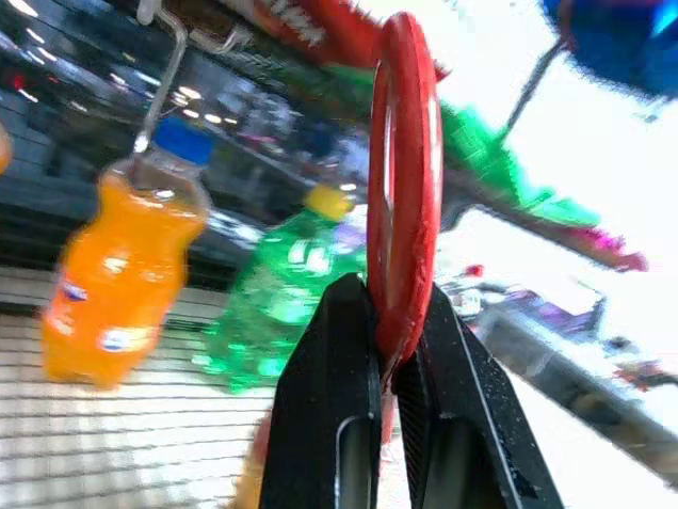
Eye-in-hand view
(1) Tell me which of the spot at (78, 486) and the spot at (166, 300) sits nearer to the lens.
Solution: The spot at (78, 486)
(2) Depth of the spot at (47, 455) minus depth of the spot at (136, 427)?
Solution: About -4.0 cm
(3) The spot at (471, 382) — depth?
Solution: About 6.2 cm
